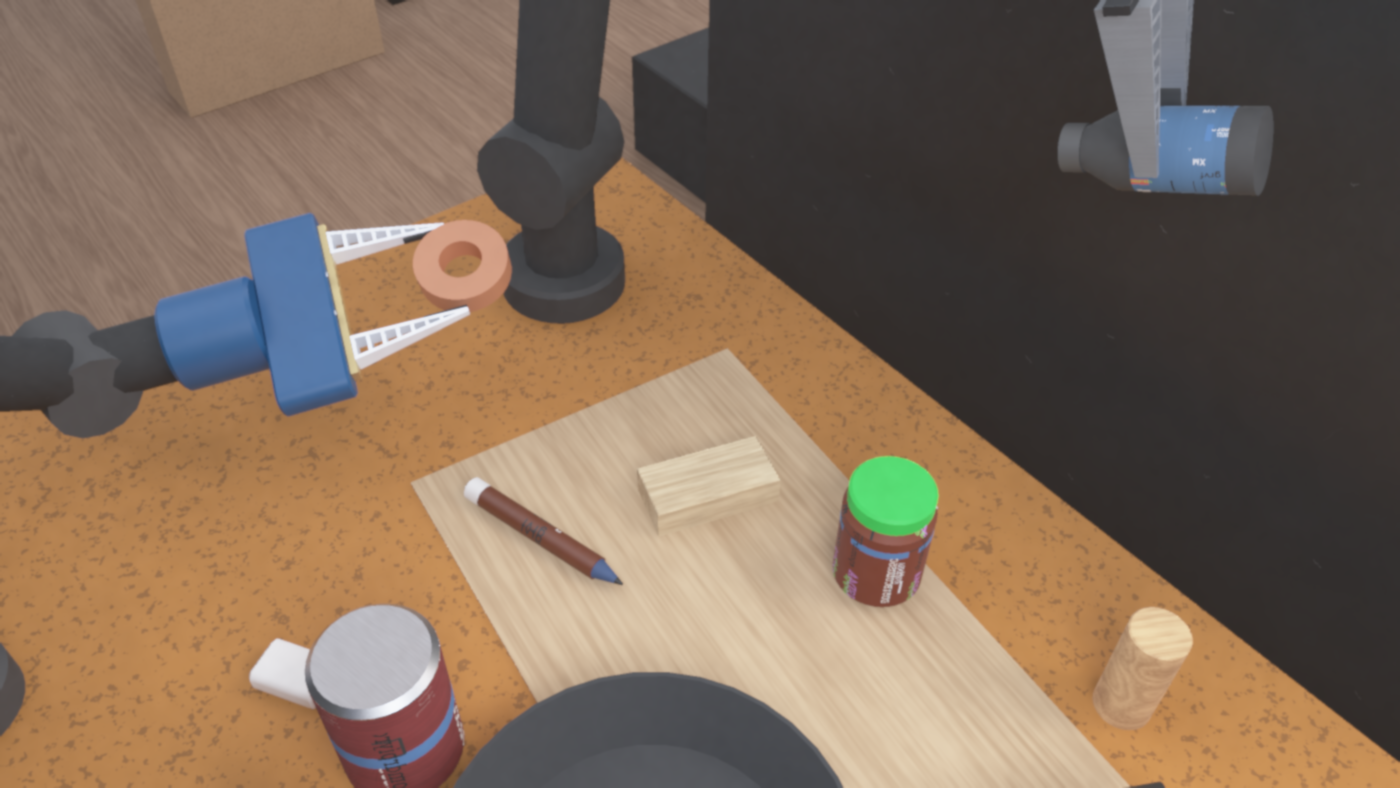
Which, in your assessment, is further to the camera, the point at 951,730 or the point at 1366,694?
the point at 1366,694

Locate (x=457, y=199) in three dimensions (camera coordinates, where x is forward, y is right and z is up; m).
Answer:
(2.296, -0.485, 0.389)

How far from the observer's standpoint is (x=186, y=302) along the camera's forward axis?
31.62 inches

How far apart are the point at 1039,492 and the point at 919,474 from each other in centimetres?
16.5

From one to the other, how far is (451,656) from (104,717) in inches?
8.59

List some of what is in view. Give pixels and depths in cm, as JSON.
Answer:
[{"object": "cylinder", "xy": [1142, 667], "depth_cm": 68.3}]

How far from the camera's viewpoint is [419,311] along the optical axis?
1003 millimetres

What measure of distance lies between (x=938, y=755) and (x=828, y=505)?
20.5cm

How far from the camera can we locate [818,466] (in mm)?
880

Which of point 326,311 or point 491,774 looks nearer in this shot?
point 491,774

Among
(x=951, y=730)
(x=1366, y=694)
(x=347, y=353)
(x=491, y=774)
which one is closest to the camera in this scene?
(x=491, y=774)

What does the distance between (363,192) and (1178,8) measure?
6.295 ft

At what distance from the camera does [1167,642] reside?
0.678 m

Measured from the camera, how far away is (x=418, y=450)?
89.0 centimetres

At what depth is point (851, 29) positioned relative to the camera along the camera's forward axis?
1.031 metres

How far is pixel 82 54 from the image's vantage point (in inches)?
105.21

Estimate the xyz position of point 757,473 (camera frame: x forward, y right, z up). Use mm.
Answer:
(840, 42, -58)

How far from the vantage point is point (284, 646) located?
29.41 inches
